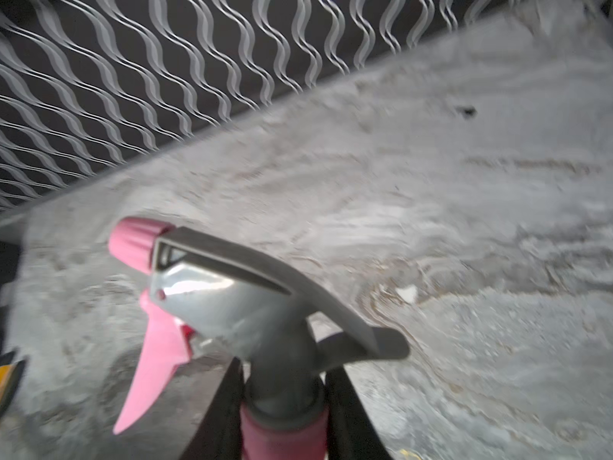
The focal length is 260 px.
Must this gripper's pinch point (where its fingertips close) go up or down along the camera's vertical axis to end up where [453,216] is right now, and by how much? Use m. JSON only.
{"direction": "up", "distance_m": 0.064}

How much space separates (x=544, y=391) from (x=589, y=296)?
0.307 feet

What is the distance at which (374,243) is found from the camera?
1.064 feet

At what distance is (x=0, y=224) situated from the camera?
526 millimetres

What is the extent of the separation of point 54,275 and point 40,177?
0.696ft

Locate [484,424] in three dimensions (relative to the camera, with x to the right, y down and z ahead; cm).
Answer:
(16.5, 16.9, 25.6)

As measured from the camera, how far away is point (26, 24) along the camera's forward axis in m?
0.291

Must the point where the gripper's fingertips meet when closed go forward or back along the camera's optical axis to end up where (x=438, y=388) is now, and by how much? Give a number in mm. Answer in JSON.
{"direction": "forward", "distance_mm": 176}

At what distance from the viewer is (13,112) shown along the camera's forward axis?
14.81 inches

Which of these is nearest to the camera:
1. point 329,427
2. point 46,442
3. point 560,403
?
point 329,427

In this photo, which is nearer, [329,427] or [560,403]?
[329,427]

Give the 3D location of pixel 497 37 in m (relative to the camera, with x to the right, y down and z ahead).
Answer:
(0.255, -0.241, 0.361)

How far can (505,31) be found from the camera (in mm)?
361

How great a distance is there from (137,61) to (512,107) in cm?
50.6

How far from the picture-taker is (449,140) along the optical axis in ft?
1.107

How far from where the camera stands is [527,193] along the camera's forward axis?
30.1 centimetres

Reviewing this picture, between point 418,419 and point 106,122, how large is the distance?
60.3 centimetres

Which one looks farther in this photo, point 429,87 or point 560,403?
point 429,87

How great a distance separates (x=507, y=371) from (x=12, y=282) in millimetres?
797

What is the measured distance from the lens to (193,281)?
0.226 ft

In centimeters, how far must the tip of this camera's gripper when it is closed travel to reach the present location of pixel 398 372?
23.2

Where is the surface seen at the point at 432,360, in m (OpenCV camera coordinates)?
(0.129, 0.126, 0.279)

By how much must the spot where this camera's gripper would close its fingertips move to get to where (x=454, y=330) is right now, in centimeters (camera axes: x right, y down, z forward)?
(15.9, 4.8, 18.6)

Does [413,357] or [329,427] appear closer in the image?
[329,427]

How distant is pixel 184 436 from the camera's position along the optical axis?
31.5 centimetres

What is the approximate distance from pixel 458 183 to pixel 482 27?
0.736 ft

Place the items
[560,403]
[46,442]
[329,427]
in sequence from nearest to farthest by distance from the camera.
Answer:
[329,427] < [560,403] < [46,442]
